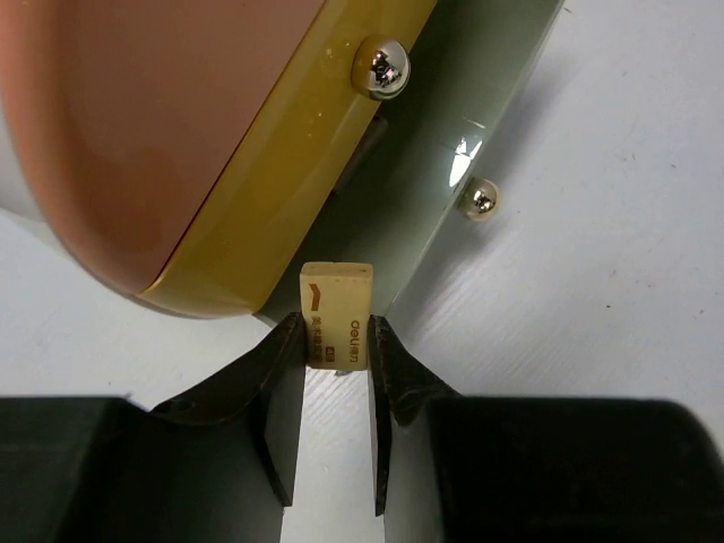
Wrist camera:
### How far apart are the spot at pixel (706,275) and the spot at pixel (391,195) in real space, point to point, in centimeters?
19.5

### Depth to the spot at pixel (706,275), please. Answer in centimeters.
26.2

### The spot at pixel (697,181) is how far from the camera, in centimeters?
27.0

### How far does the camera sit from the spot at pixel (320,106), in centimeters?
15.6

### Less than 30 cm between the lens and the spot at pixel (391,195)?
yes

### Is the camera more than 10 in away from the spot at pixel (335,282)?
no

